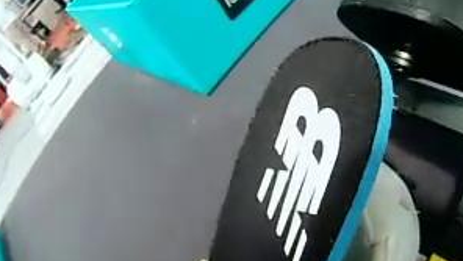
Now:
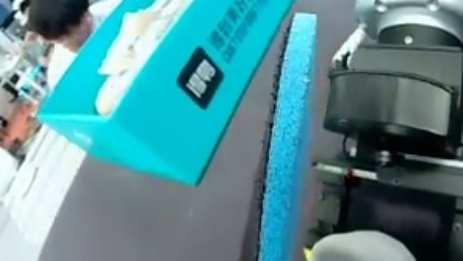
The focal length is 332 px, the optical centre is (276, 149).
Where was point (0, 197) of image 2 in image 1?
[29, 102]
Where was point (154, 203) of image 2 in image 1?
[162, 109]
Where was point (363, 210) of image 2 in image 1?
hidden
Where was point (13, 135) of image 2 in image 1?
[53, 44]
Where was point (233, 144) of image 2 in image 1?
[256, 62]
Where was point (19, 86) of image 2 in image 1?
out of view
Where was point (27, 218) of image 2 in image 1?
[48, 121]
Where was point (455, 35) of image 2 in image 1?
out of view
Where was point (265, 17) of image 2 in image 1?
out of view
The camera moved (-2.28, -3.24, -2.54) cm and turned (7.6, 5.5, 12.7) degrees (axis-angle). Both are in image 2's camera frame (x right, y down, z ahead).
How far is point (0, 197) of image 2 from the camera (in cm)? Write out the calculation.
Match in image 1: (29, 102)
Lens distortion: too large to triangulate
Depth ≈ 279.8 cm
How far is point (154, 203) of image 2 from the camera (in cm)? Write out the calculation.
Match in image 1: (162, 109)
Lens distortion: too large to triangulate
Depth ≈ 40.3 cm
